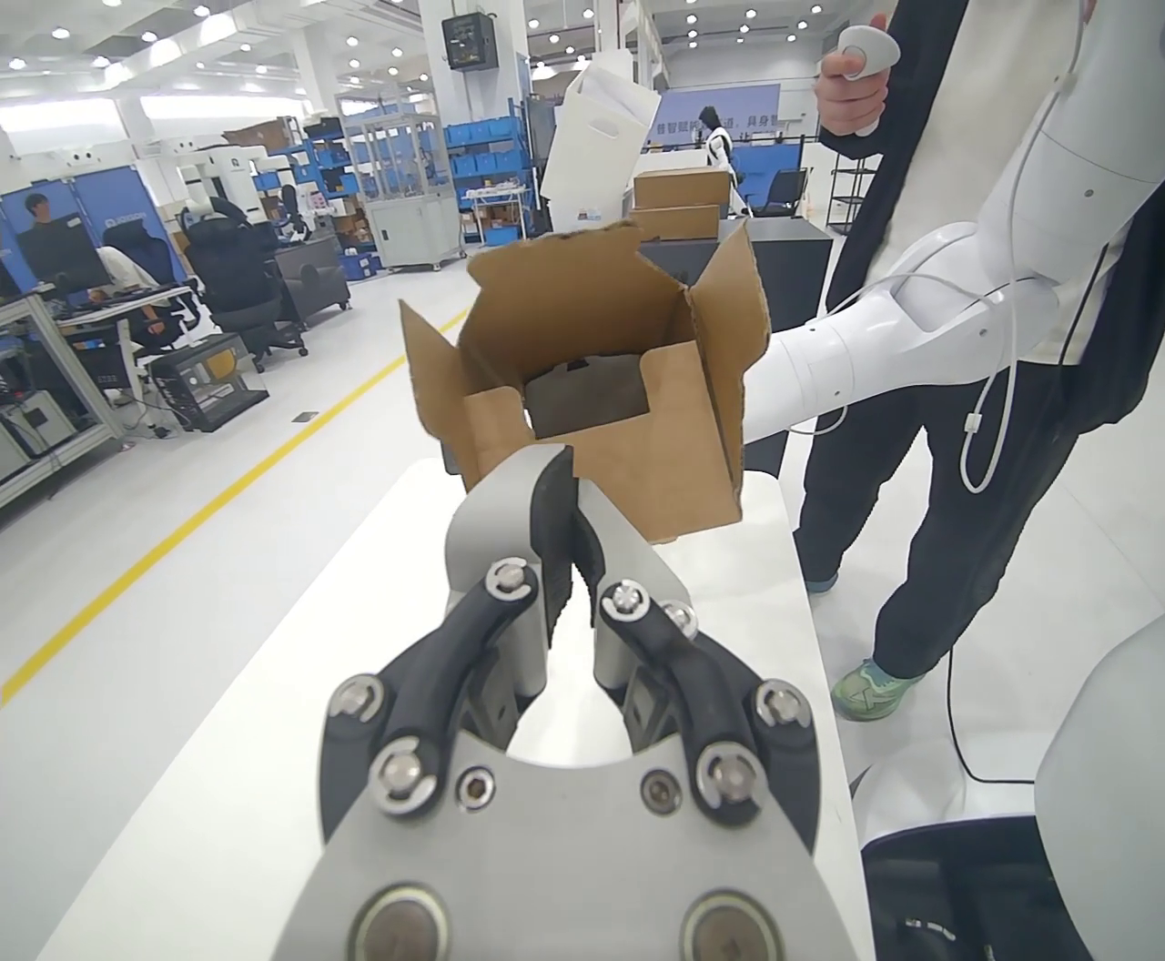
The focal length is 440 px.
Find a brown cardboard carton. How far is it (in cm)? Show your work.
Pixel: (657, 188)
Endpoints: (634, 190), (730, 186)
Apparent span = sqrt((730 - 634)^2 + (190 - 186)^2) = 96 px
Real span ≈ 21.3 cm
Distance from the camera = focal length * real span / apparent span = 440 * 21.3 / 96 = 97.6 cm
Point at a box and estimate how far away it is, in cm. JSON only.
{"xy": [689, 435], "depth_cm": 15.0}
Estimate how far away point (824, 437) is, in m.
0.92
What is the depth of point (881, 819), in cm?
58.6
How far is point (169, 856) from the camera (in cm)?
32.1
